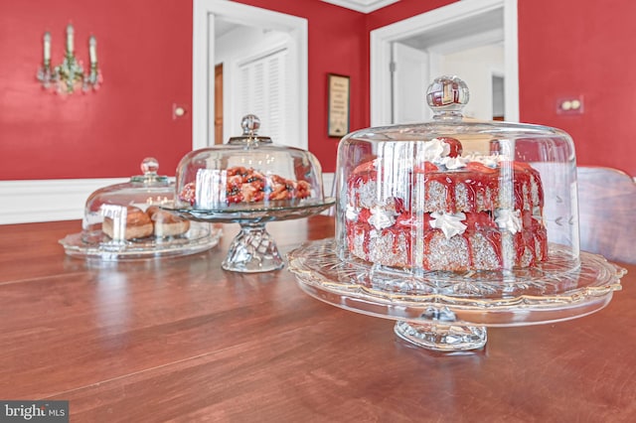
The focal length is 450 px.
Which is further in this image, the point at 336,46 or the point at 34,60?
the point at 336,46

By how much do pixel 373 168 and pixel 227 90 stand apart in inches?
184

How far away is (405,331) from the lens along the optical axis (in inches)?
20.5

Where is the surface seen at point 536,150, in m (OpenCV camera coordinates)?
(0.32, -0.09, 0.67)

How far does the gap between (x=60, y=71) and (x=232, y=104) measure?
7.91 feet

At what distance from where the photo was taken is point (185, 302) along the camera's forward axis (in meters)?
0.66

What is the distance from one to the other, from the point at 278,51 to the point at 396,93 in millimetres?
1127

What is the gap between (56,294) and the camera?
0.70 m

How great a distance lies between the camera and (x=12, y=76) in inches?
99.6

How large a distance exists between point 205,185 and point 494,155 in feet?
1.79

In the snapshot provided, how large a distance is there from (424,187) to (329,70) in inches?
138

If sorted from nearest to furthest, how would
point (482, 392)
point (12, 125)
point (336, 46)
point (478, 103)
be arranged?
point (482, 392) < point (12, 125) < point (336, 46) < point (478, 103)

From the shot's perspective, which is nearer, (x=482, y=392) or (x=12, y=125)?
(x=482, y=392)

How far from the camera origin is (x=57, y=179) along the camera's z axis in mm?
2695

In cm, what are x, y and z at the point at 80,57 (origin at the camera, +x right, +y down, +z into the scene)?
(-141, -92, 271)

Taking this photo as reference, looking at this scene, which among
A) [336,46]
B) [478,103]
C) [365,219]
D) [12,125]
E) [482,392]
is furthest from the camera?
[478,103]

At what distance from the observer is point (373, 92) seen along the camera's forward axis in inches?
159

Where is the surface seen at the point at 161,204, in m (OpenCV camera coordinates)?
(-0.38, -0.02, 1.11)

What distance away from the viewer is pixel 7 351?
480mm

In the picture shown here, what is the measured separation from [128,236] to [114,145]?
6.82ft

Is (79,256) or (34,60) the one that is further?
(34,60)

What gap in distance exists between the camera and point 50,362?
45 centimetres

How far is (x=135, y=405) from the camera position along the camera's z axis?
367 mm
